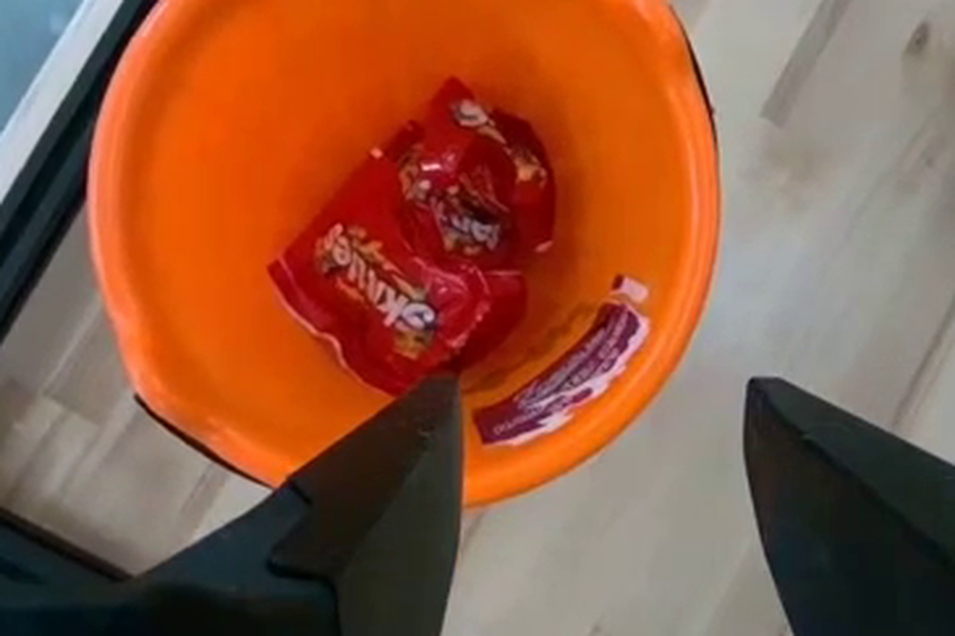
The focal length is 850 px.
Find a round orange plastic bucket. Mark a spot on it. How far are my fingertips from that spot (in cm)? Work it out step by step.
Where the fingertips would meet: pixel (609, 413), depth ≈ 11.0 cm
Round orange plastic bucket: pixel (213, 74), depth ≈ 24.1 cm
Forward = object depth - fingertip depth = 24.1 - 11.0 = 13.1 cm
Right of the fingertips ≈ -10.1 cm
Down from the fingertips ≈ -7.3 cm
Distance = √(forward² + right² + down²) = √(13.1² + (-10.1)² + (-7.3)²) = 18.1 cm
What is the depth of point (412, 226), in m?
0.31
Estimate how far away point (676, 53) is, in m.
0.23
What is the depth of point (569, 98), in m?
0.29
